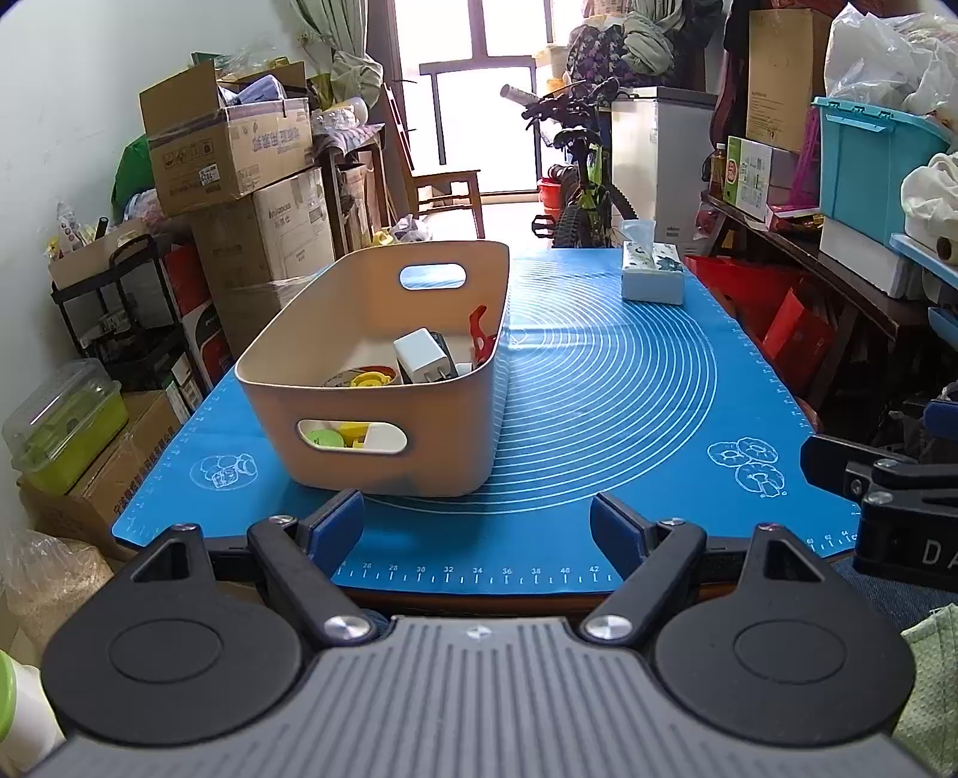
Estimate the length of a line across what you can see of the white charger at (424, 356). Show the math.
Real span ≈ 3.6 cm
Edges: (403, 368), (440, 349)
Apparent span = √((440 - 403)² + (368 - 349)²) = 42 px
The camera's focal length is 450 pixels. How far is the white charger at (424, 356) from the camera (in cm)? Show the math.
Distance from the camera = focal length × real span / apparent span = 450 × 3.6 / 42 = 38.6 cm
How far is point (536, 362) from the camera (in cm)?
48.5
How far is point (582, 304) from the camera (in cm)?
60.0
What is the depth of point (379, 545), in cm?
30.2
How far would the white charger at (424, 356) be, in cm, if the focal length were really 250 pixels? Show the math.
Distance from the camera = focal length × real span / apparent span = 250 × 3.6 / 42 = 21.4 cm
